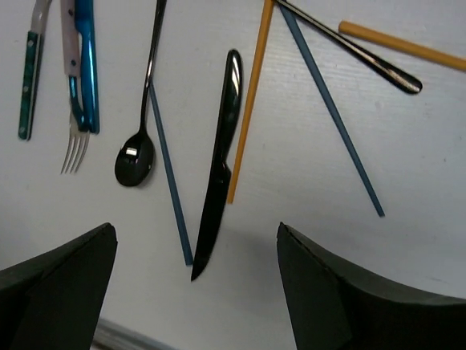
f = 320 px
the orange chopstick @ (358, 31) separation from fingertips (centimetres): 19.7
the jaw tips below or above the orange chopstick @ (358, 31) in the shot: below
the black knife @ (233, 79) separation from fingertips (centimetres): 16.7
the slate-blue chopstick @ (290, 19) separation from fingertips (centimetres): 19.4
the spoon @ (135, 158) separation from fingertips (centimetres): 16.8
